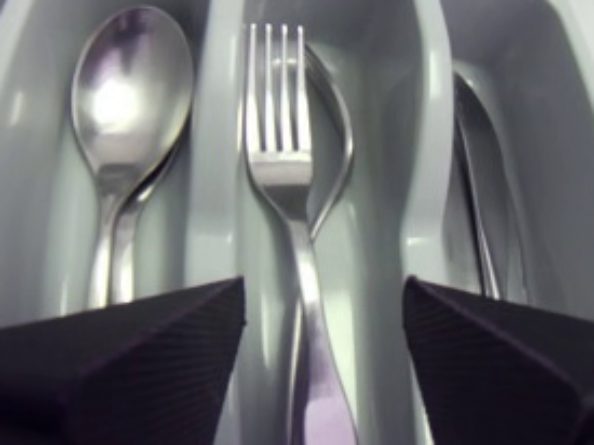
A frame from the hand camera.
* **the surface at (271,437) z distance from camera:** 14 cm
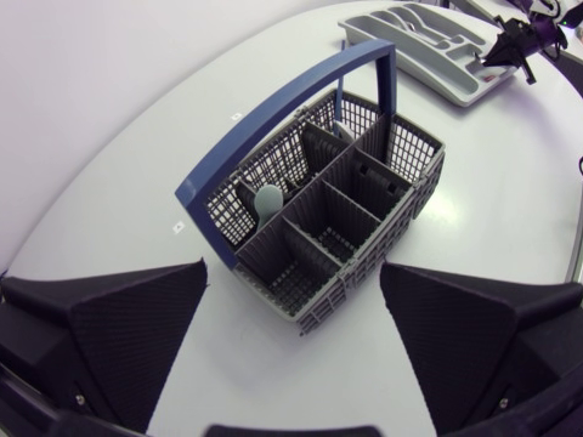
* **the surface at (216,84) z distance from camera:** 56 cm
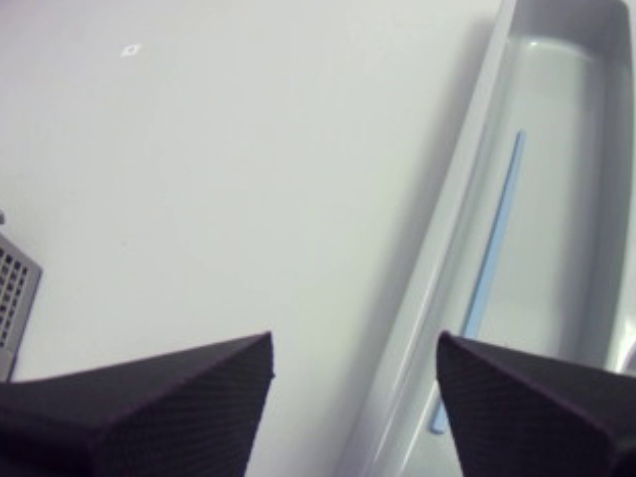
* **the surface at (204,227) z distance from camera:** 26 cm
